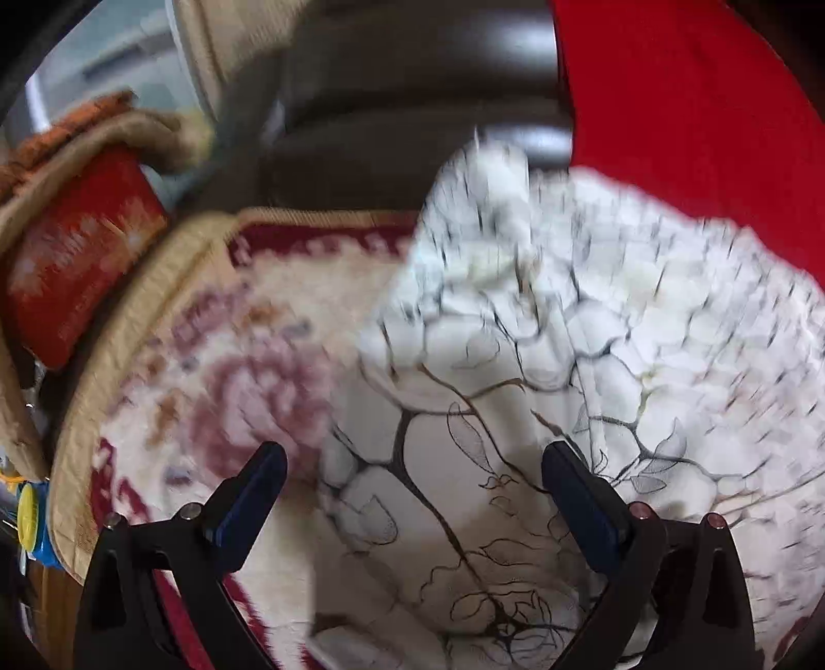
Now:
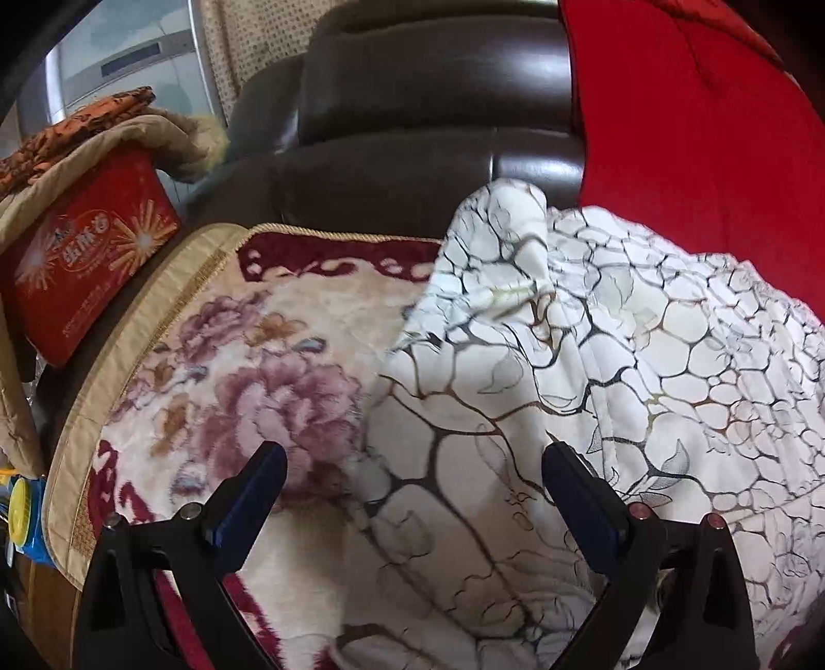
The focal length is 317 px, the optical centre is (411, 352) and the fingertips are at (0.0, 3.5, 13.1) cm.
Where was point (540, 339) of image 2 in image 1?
[525, 309]
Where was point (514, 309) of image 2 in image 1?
[494, 278]
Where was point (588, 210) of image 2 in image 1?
[574, 176]
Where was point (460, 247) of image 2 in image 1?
[438, 213]
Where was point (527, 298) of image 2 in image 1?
[510, 265]
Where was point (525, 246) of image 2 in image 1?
[505, 209]
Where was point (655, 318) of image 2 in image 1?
[650, 286]
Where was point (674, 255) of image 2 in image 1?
[670, 220]
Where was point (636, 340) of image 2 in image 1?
[629, 309]
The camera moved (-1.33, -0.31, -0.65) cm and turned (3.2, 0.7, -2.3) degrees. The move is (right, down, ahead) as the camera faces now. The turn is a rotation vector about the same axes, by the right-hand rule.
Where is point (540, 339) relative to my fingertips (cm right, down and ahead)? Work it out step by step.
In image 1: (525, 309)
Lens distortion: too large to triangulate
Estimated depth ≈ 15.9 cm
Right of the camera ≈ 6.9 cm
Down from the camera ≈ -0.7 cm
From the fingertips = (right, down, depth) − fingertips = (6.9, -0.7, 15.9) − (0.0, 3.5, 13.1) = (6.9, -4.2, 2.8) cm
Is that point where the fingertips would close? no
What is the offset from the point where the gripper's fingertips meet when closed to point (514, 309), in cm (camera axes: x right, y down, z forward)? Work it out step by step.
In image 1: (494, 278)
Lens distortion: small
Without the rotation = (494, 278) rotated by (-3.2, -0.7, 2.3) degrees = (491, 300)
Disparity in x = 491 − 514 = -23 px
Pixels from centre = 491 − 411 = 80 px
Depth = (focal length × move right − pixels from centre × move ahead) / disparity = (317 × (-1.33) − 80 × (-0.65)) / (-23) = (-421.61 − (-52)) / (-23) = -369.61 / (-23) = 16.1 cm
Right of the camera ≈ 5.5 cm
Down from the camera ≈ -2.3 cm
From the fingertips = (right, down, depth) − fingertips = (5.5, -2.3, 16.1) − (0.0, 3.5, 13.1) = (5.5, -5.8, 3.0) cm
Is that point where the fingertips would close? no
